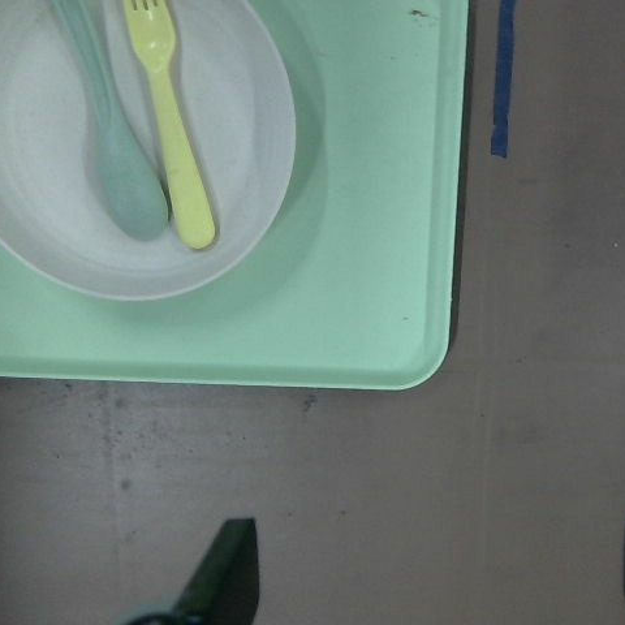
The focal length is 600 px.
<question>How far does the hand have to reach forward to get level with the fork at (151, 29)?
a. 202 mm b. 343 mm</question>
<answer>a</answer>
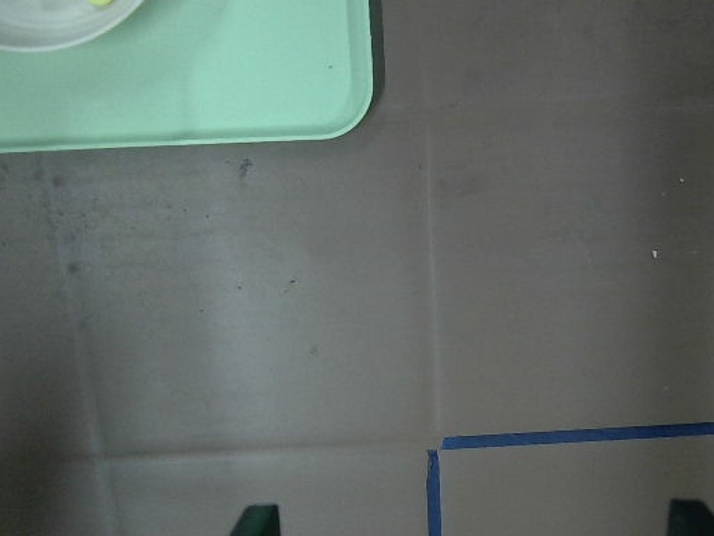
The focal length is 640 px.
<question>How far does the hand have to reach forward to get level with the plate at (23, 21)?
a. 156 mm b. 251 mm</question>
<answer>b</answer>
